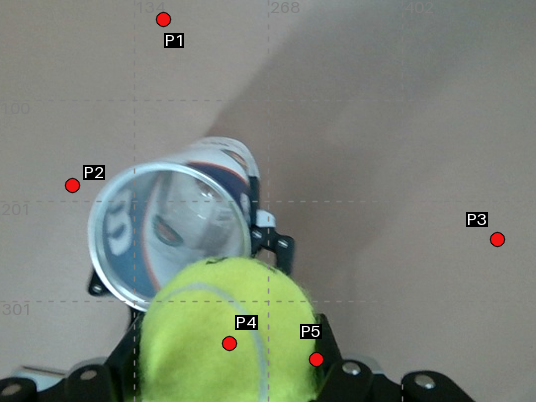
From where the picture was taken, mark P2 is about 39.4 cm away.
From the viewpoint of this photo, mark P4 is 11.7 cm away.
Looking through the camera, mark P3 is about 39.6 cm away.
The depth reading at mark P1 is 33.8 cm.
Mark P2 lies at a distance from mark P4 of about 34.3 cm.
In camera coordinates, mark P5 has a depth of 13.4 cm.
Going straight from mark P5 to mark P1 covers 32.0 cm.
